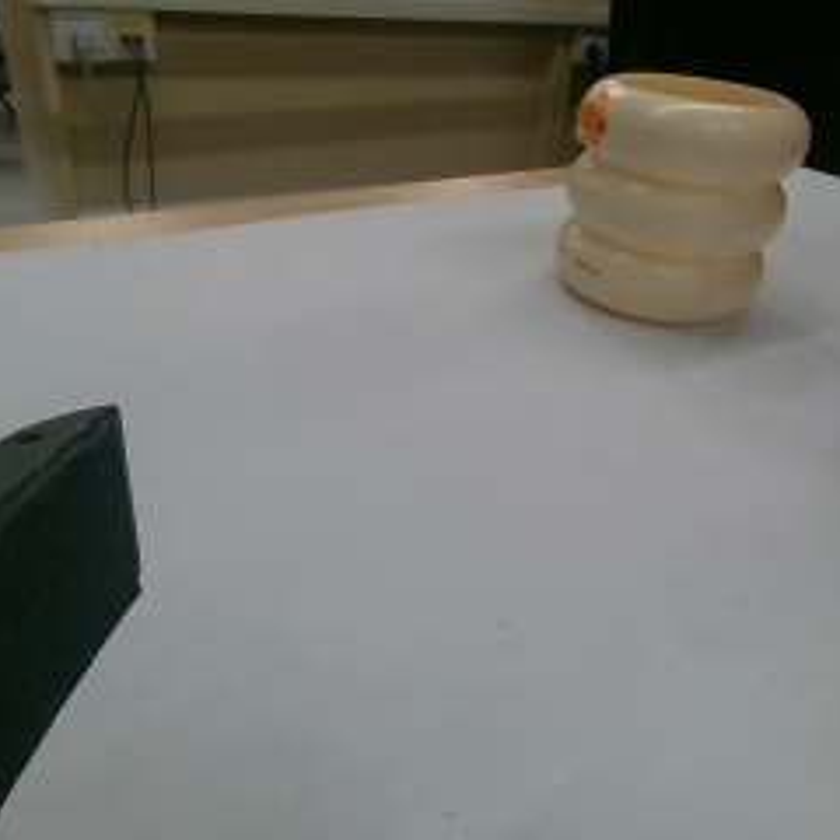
Query: Suppose the image is cut in two down the middle and only the right piece is saved. Is the container at [680, 197] in the saved piece?
(A) yes
(B) no
Result: A
Query: I want a half-size crop that excludes the container at [680, 197]. Which half do I discard, left or right?
(A) right
(B) left
Result: A
